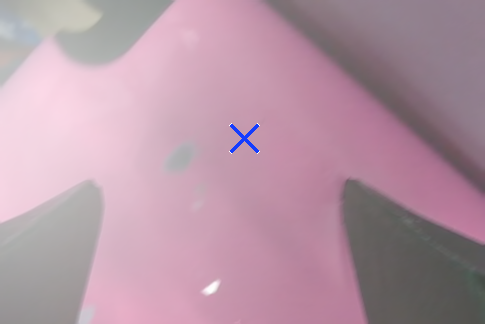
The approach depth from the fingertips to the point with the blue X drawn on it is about 0.03 m.
